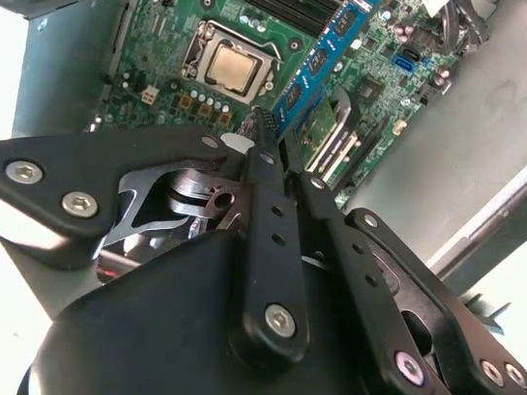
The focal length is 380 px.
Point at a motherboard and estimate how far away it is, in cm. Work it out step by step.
Position in the image: (234, 11)
Endpoints: (135, 8), (431, 101)
Size in pixels = √((431 - 135)² + (101 - 8)²) = 310 px
Real size ≈ 24.8 cm
Depth = focal length × real size / size in pixels = 380 × 24.8 / 310 = 30.4 cm
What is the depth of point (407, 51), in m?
0.291
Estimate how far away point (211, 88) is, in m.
0.326
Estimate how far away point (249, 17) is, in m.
0.295
